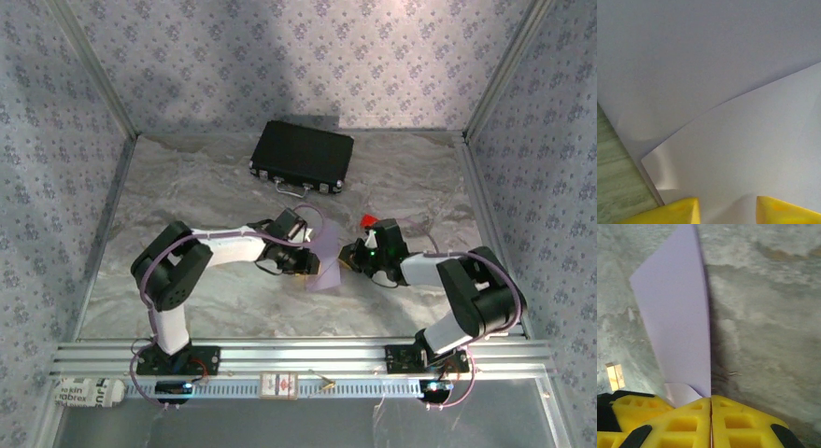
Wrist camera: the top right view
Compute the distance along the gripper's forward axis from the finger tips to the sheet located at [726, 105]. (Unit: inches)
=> 0.6 inches.
